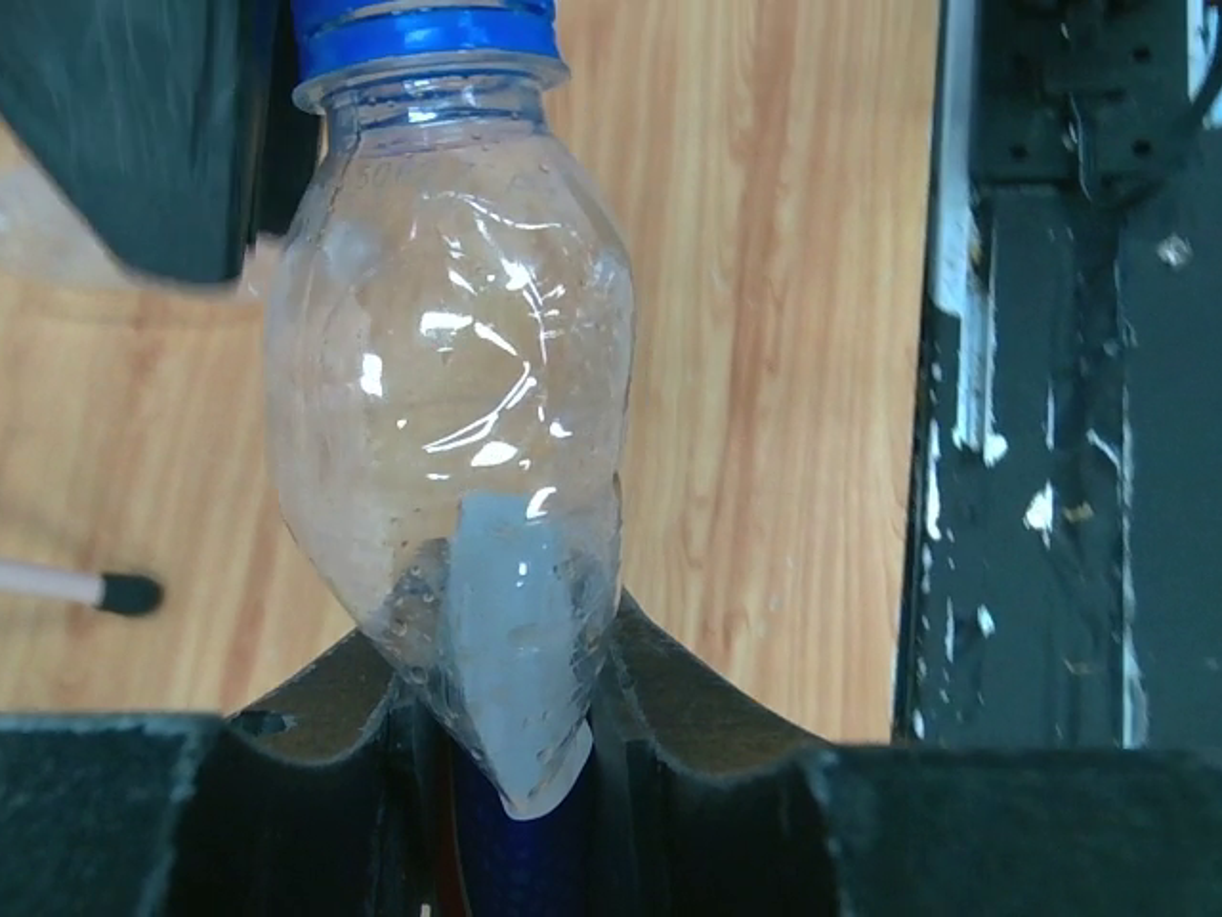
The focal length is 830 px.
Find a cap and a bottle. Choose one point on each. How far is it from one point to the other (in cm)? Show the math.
Cap: pixel (358, 39), depth ≈ 8.3 cm
Bottle: pixel (449, 306), depth ≈ 8.0 cm
Gap across the image ≈ 2.9 cm
Depth gap = 8.3 − 8.0 = 0.3 cm
Distance = √(gap across the image² + depth gap²) = √(2.9² + 0.3²) = 2.9 cm
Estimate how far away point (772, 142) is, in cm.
35.2
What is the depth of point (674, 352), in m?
0.342
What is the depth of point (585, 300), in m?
0.084
